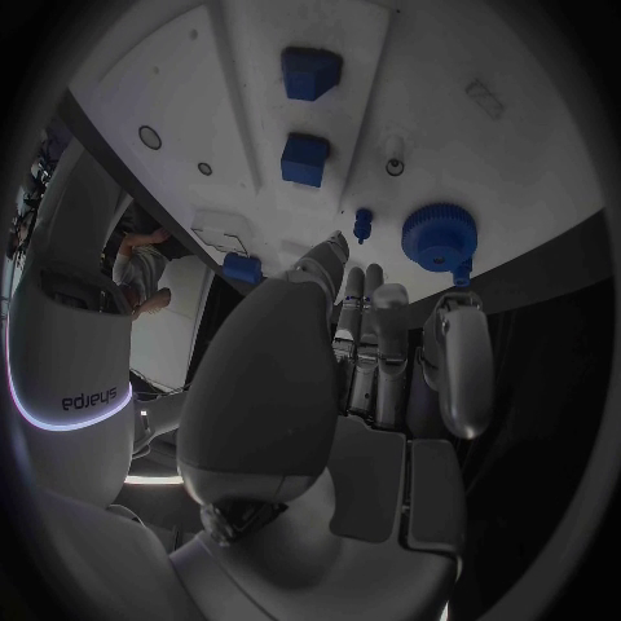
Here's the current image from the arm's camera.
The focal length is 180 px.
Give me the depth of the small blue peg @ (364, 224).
About 11.9 centimetres.

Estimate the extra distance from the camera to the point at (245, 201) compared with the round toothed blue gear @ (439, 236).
About 5.0 centimetres.

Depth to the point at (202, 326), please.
About 167.1 centimetres.

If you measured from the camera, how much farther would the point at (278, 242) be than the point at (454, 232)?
About 11.3 centimetres.

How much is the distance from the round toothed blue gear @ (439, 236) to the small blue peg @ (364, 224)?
About 5.4 centimetres.

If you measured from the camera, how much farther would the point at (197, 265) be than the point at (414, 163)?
About 152.3 centimetres.

